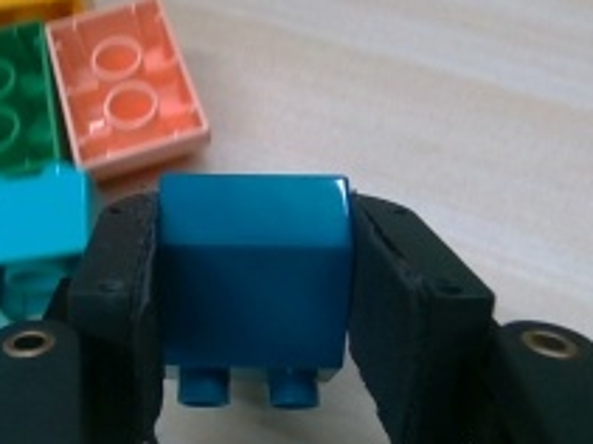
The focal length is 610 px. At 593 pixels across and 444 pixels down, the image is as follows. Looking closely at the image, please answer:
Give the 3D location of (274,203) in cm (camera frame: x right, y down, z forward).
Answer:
(-0.4, -0.3, 9.8)

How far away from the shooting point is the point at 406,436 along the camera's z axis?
8.0 centimetres

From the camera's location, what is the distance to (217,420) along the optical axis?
0.132m

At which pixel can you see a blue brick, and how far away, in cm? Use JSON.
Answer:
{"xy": [251, 288], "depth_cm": 9.4}

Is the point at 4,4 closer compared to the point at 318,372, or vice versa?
the point at 318,372

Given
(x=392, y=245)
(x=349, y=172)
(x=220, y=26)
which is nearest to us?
(x=392, y=245)

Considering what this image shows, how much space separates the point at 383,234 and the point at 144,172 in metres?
0.085

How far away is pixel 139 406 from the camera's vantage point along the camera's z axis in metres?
0.073

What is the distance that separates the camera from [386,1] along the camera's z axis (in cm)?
19.2

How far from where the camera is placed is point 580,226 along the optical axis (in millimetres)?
159

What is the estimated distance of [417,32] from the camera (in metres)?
0.187

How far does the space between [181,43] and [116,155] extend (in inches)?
2.44

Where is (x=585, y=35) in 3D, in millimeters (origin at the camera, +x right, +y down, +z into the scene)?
(82, -54, 188)

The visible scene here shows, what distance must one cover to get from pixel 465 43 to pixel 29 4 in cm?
12.3

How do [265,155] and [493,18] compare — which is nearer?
[265,155]

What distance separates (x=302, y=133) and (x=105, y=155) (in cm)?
5.5

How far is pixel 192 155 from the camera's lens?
0.536ft

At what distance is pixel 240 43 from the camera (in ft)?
0.599
